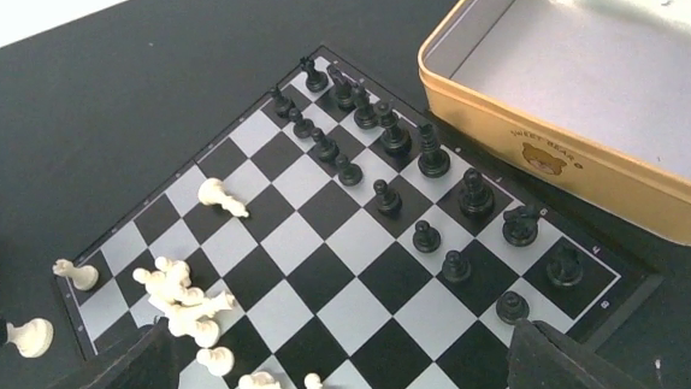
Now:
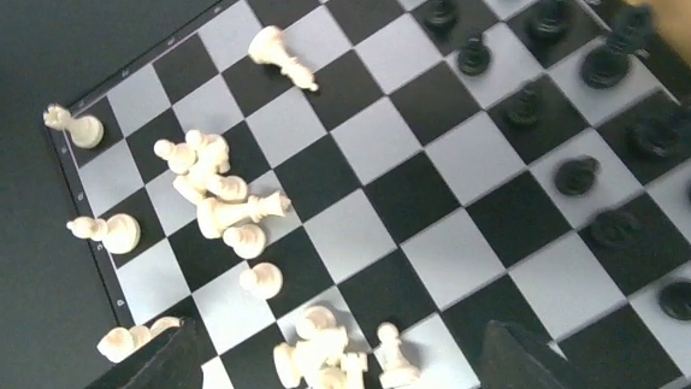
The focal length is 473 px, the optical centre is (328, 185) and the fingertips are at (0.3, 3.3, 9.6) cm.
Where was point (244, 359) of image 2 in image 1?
out of view
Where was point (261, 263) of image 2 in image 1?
[216, 347]
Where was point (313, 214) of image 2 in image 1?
[253, 305]
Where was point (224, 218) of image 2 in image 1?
[187, 317]
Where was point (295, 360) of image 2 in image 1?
out of view
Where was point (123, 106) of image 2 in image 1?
[112, 254]
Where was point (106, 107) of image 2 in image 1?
[100, 257]
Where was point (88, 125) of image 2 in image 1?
[86, 273]
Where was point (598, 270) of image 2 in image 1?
[455, 301]
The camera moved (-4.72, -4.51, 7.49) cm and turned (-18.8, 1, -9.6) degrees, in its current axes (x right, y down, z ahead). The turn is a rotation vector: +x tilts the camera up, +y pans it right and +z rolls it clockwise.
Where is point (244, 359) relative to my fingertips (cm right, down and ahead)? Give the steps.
Same point in image 1: out of view, so can't triangulate
Estimated depth ~ 20.8 cm
Right of the camera = (x - centre x) * depth / focal length = (244 - 328) * 20.8 / 473 = -3.7 cm
Down from the camera = (y - centre y) * depth / focal length = (359 - 185) * 20.8 / 473 = 7.7 cm
Offset = (right, down, depth) - fingertips = (-3.7, 7.7, 20.8) - (0.3, 3.3, 9.6) = (-4.0, 4.4, 11.2) cm
Is that point where the fingertips would close? no
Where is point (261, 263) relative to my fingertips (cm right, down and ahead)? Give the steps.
Same point in image 1: (216, 347)
Lens distortion: small
With the camera's turn undone = (216, 347) rotated by (18.8, -1, 9.6) degrees = (201, 167)
Shift in y = 167 - 263 = -96 px
Pixels from centre = 167 - 185 = -18 px
Depth = (focal length * move down - pixels from centre * move ahead) / shift = (473 * (-4.51) - (-18) * 7.49) / (-96) = (-2133.23 - (-134.82)) / (-96) = -1998.41 / (-96) = 20.8 cm
Right of the camera = (x - centre x) * depth / focal length = (261 - 328) * 20.8 / 473 = -2.9 cm
Down from the camera = (y - centre y) * depth / focal length = (263 - 185) * 20.8 / 473 = 3.4 cm
Offset = (right, down, depth) - fingertips = (-2.9, 3.4, 20.8) - (0.3, 3.3, 9.6) = (-3.2, 0.1, 11.2) cm
Is that point where the fingertips would close? no
